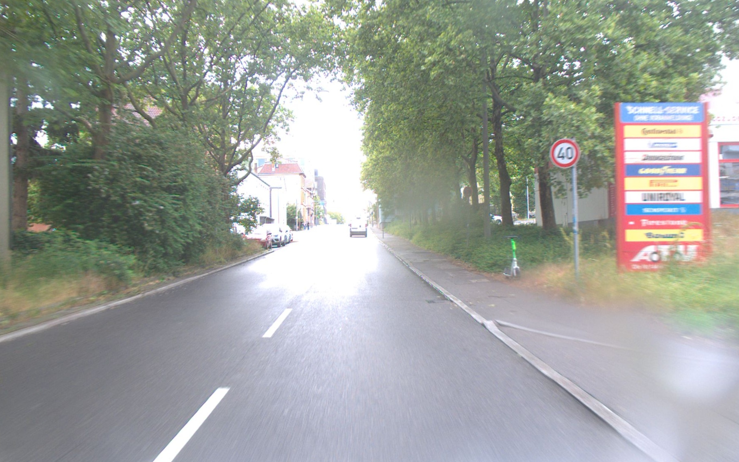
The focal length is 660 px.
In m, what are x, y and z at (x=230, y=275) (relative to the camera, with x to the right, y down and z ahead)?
(-4.21, 1.29, 19.87)

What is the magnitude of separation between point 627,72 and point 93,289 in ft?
47.8

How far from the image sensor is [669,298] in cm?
1017

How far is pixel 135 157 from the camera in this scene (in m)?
17.0

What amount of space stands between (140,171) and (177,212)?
1.31 meters

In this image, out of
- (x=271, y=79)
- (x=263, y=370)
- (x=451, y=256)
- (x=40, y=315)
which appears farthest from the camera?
(x=271, y=79)

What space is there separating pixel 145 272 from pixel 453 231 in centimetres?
2151

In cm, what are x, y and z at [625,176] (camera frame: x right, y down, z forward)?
(541, -109, 1380)

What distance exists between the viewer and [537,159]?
21.1 m

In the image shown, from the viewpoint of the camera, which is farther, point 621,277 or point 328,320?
point 621,277

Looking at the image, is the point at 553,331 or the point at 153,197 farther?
the point at 153,197

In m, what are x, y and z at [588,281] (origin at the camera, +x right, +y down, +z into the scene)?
(4.31, 0.94, 12.86)

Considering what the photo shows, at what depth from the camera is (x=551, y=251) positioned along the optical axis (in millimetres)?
19408

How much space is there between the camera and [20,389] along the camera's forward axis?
6260 millimetres

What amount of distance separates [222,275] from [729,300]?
14.7m

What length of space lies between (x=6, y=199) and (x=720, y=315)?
2102cm

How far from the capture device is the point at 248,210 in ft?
118

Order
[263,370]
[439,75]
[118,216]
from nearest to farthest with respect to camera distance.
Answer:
[263,370] < [118,216] < [439,75]

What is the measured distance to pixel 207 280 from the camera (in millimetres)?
18731

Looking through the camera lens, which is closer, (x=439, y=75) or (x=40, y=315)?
(x=40, y=315)

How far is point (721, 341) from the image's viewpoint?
26.3ft

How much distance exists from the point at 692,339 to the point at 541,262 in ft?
35.0

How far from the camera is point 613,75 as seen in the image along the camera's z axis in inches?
810
